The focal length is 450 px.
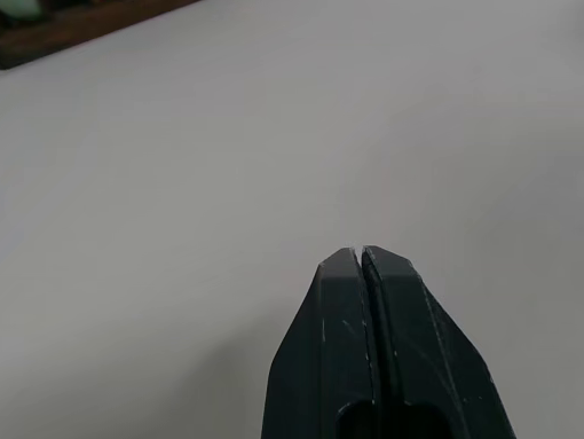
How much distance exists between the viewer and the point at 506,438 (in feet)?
0.178

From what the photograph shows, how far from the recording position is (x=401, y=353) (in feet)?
0.204

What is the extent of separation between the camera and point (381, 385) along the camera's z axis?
62 mm

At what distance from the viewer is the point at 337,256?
87 millimetres

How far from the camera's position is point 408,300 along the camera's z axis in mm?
71

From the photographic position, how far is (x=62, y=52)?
0.363m

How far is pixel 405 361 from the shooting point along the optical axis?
0.200ft

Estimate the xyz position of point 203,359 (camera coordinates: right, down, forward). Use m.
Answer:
(-0.025, 0.040, 0.129)

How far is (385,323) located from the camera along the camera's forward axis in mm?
67

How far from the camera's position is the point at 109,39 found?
36.8 cm
